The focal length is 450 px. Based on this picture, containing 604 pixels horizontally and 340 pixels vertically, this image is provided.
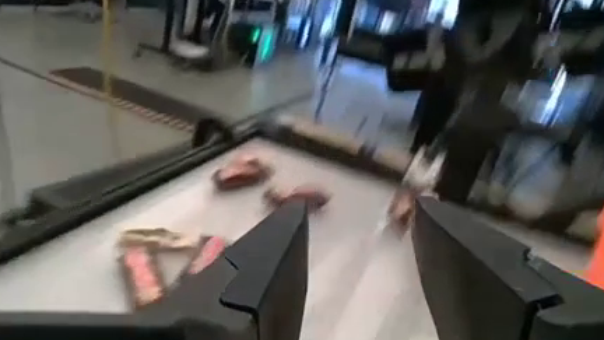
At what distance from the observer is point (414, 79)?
0.41m

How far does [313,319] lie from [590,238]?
20.30 inches

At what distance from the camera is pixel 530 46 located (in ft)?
1.16

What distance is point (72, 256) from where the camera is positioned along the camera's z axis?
444mm

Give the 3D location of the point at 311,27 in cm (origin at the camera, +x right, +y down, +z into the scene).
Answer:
(10.4, -161.9, 505.9)

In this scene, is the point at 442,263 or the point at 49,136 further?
the point at 49,136

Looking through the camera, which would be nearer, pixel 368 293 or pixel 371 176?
pixel 368 293

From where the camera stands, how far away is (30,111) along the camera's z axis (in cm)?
293.1

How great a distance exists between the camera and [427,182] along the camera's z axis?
29.67 inches

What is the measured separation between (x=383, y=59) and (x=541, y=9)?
13.9 cm

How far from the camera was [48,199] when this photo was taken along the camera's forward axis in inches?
40.71

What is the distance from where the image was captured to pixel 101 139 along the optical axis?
2773 millimetres

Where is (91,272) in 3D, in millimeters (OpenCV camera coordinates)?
(-195, 94, 431)

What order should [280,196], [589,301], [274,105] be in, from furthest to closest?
1. [274,105]
2. [280,196]
3. [589,301]

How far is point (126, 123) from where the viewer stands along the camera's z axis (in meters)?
3.07

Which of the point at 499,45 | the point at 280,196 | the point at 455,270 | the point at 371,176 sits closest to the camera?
the point at 455,270

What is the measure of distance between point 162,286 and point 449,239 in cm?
36.7

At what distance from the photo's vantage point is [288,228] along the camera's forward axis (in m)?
0.09

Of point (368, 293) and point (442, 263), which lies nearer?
point (442, 263)

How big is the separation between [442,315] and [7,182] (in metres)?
2.48

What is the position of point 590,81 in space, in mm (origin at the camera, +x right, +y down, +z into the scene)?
(238, -72, 359)

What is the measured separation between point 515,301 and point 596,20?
1.217 ft

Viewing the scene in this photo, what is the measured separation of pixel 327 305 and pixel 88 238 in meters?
0.25
